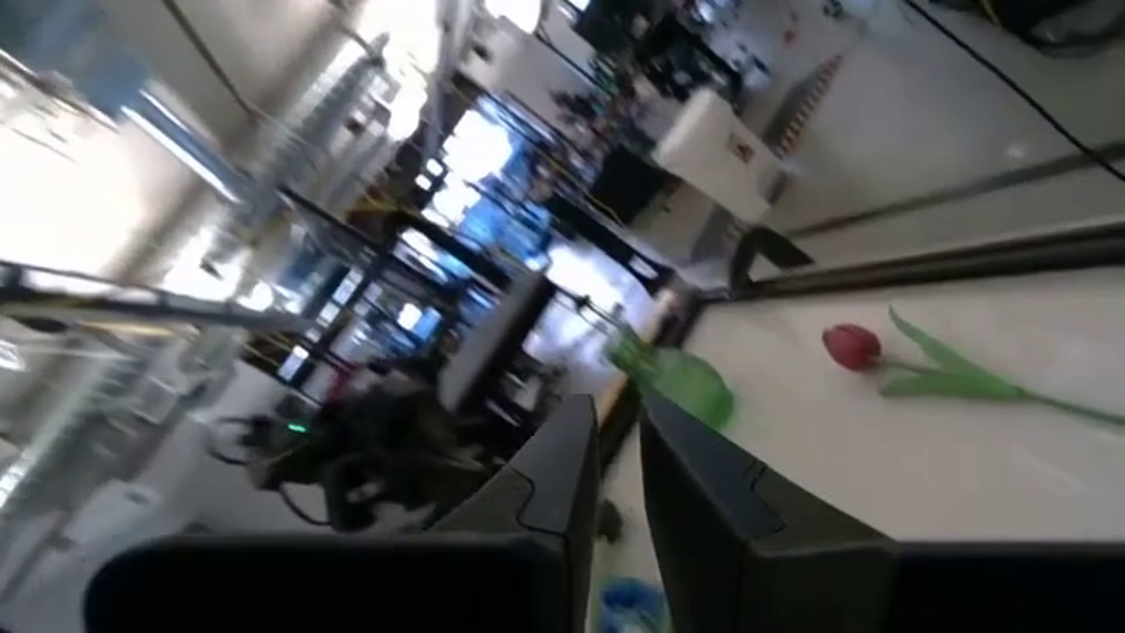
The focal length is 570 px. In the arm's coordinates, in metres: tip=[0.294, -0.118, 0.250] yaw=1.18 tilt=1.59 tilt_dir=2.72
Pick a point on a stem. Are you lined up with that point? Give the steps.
Stem: pixel (1076, 410)
Spot straight below the gripper: below the picture
Offset right in the picture ≈ 0.081 m
Offset up in the picture ≈ 0.163 m
Picture right, in the arm's axes = (cos(yaw), sin(yaw)) = (cos(1.18), sin(1.18)) = (0.381, 0.925)
Picture up, in the arm's axes = (-sin(yaw), cos(yaw)) = (-0.925, 0.381)
Move = offset right × picture right + offset up × picture up = 0.081 × (0.381, 0.925) + 0.163 × (-0.925, 0.381) = (-0.120, 0.137) m
Goal = tip + move = (0.294, -0.118) + (-0.120, 0.137) = (0.174, 0.019) m
Distance to move = √((-0.120)² + 0.137²) = 0.182 m
Lined up (within 0.02 m)? 0.182 ≥ 0.02, so no
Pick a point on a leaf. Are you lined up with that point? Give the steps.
Leaf: pixel (955, 385)
Spot straight below the gripper: below the picture
Offset right in the picture ≈ 0.058 m
Offset up in the picture ≈ 0.230 m
Picture right, in the arm's axes = (cos(yaw), sin(yaw)) = (cos(1.18), sin(1.18)) = (0.381, 0.925)
Picture up, in the arm's axes = (-sin(yaw), cos(yaw)) = (-0.925, 0.381)
Move = offset right × picture right + offset up × picture up = 0.058 × (0.381, 0.925) + 0.230 × (-0.925, 0.381) = (-0.191, 0.141) m
Goal = tip + move = (0.294, -0.118) + (-0.191, 0.141) = (0.103, 0.023) m
Distance to move = √((-0.191)² + 0.141²) = 0.237 m
Lined up (within 0.02 m)? 0.237 ≥ 0.02, so no
